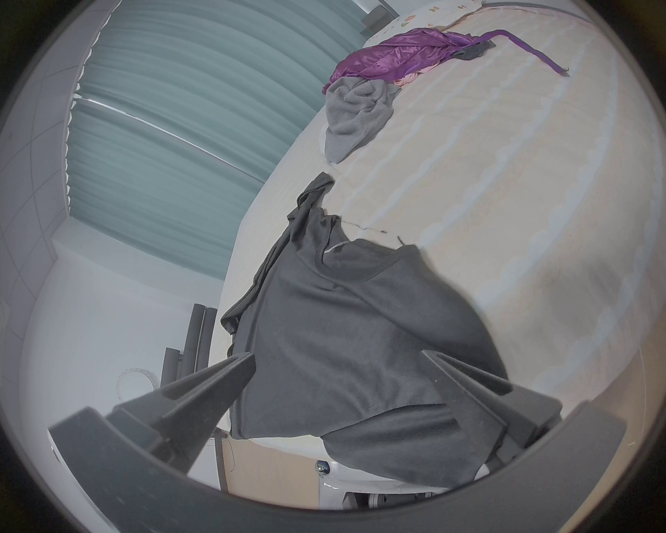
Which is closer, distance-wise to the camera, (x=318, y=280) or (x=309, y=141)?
(x=318, y=280)

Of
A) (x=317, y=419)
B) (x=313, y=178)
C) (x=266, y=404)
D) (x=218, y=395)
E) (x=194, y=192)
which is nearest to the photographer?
(x=218, y=395)

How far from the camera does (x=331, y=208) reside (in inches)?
12.57

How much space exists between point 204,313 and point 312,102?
8.469 feet

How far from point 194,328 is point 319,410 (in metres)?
2.41

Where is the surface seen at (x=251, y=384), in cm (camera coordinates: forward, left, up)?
(30.6, 16.4, -23.7)

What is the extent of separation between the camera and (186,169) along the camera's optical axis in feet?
4.04

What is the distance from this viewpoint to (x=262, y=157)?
1.36 m

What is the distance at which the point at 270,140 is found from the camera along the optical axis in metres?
1.27

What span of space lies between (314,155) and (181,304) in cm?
253.5

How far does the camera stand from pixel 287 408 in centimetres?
21.3

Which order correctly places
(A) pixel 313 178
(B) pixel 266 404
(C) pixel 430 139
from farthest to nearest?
(A) pixel 313 178
(B) pixel 266 404
(C) pixel 430 139

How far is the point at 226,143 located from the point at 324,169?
1.42m

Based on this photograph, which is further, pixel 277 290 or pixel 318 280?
pixel 277 290

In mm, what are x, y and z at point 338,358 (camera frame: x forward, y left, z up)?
(179, -7, -98)

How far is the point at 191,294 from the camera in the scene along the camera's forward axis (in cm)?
198.9

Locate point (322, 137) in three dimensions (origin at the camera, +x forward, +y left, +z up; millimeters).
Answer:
(422, 28, 348)

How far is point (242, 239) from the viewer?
1.00 metres

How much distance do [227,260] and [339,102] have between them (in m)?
2.39

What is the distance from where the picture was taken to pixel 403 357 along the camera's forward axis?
0.440 ft

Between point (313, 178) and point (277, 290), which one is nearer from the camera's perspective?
point (277, 290)

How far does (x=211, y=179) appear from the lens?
138.2cm

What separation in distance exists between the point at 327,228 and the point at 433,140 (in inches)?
8.01
